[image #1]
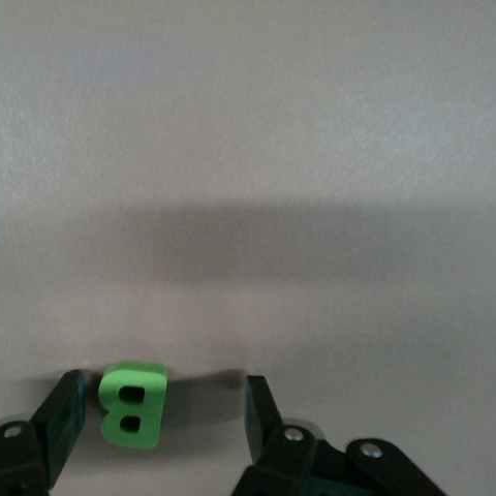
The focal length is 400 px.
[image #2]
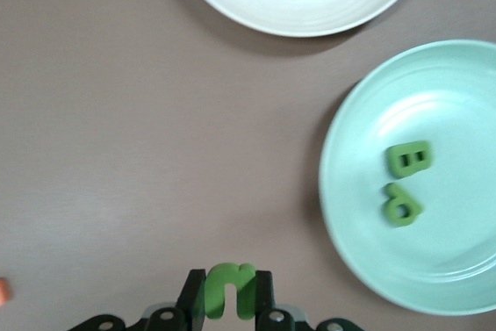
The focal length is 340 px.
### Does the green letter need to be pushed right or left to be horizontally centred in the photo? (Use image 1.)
right

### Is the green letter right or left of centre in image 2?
right

